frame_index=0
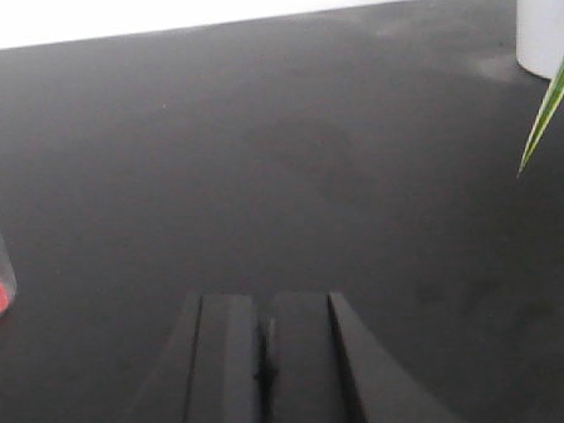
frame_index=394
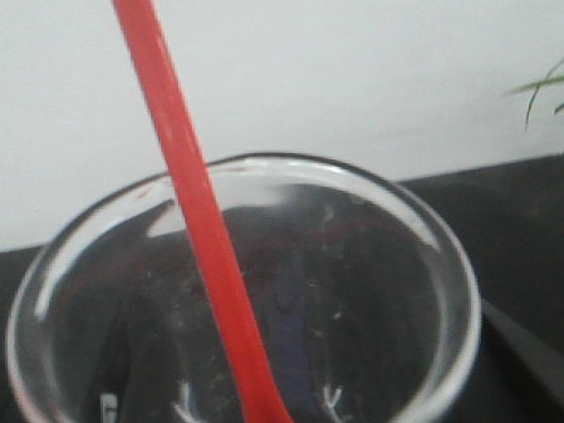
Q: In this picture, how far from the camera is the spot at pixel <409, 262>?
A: about 0.107 m
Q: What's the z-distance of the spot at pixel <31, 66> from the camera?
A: about 0.738 m
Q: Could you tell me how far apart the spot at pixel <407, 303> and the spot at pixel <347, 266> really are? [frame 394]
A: about 0.015 m
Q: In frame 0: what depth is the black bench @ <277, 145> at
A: about 0.525 m
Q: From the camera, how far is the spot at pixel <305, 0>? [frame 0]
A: about 0.879 m
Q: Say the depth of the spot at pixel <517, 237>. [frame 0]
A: about 0.398 m
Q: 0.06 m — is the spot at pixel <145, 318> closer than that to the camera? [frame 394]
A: nope
